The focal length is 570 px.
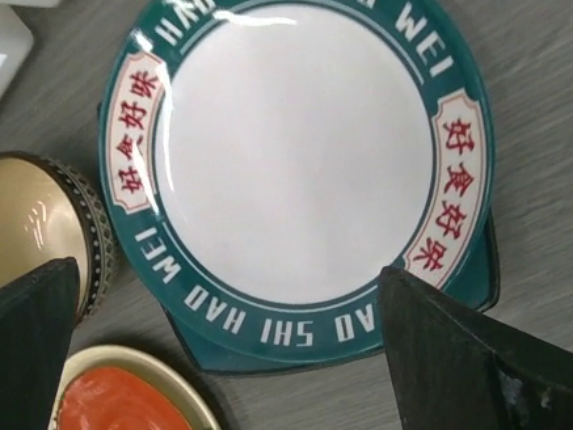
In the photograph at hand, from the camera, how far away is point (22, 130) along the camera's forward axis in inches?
14.55

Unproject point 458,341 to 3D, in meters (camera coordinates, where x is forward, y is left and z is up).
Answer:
(0.099, -0.029, -0.022)

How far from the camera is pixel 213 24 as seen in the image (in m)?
0.28

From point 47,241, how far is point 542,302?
0.891 ft

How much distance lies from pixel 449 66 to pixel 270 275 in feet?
0.44

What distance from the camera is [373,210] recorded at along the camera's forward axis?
0.887 ft

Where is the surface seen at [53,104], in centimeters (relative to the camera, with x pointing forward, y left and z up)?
(35.7, 15.3, 7.2)

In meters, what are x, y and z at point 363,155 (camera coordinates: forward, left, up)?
(0.268, -0.035, 0.028)

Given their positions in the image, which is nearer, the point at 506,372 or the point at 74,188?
the point at 506,372

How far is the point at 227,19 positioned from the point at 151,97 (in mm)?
59

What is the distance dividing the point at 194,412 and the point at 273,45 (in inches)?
8.29

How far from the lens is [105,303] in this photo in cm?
36.8

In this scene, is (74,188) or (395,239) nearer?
(395,239)

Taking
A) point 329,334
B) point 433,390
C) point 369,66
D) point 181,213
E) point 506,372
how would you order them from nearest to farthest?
point 506,372, point 433,390, point 369,66, point 329,334, point 181,213

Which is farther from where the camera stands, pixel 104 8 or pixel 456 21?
pixel 104 8

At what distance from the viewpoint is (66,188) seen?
286mm

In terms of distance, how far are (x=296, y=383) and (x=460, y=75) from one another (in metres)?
0.19

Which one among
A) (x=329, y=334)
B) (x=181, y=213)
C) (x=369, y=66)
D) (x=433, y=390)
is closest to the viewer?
(x=433, y=390)

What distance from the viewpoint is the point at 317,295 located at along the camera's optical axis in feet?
0.94

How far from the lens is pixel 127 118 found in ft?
0.99

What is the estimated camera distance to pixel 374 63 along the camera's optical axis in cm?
25.6

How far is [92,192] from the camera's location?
0.991ft

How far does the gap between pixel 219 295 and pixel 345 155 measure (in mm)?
101
